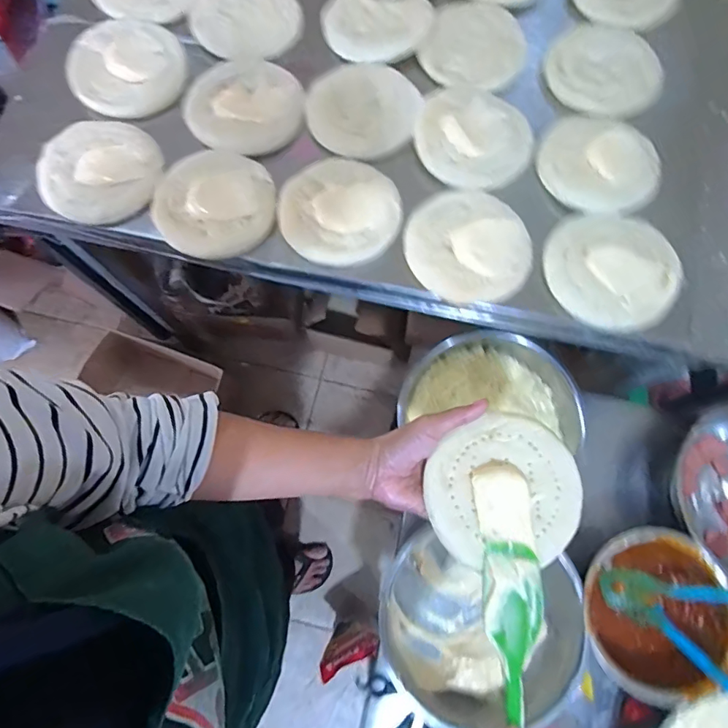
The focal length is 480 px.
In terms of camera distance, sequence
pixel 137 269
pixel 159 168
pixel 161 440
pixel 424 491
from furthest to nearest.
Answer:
pixel 137 269 → pixel 159 168 → pixel 424 491 → pixel 161 440

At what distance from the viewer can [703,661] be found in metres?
0.613

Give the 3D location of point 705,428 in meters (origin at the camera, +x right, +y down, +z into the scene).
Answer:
(0.516, 0.098, 0.724)

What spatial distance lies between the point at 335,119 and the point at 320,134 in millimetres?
26

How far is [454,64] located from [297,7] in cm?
23.8

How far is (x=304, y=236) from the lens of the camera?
22.18 inches

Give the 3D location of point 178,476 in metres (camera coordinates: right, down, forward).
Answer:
(-0.140, 0.085, 0.362)

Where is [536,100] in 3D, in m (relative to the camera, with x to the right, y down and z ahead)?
(0.232, -0.356, 0.647)

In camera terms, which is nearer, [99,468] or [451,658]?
[99,468]

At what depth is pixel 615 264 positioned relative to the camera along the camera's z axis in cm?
55.1

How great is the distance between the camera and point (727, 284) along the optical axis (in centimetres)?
61.8

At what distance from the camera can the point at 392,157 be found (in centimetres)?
62.2

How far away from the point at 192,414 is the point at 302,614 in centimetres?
97.7

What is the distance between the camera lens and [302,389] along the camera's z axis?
1374 millimetres

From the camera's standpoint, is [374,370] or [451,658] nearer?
[451,658]

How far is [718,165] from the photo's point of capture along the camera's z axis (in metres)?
0.642

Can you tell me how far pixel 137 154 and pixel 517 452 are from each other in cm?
56.2

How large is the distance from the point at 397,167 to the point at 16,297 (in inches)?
38.61

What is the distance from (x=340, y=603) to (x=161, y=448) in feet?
3.189

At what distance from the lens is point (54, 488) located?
276 mm

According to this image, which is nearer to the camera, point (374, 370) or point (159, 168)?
point (159, 168)

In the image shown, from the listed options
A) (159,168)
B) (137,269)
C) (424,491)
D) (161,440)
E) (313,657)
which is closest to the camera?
(161,440)

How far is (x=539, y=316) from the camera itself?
56.5cm
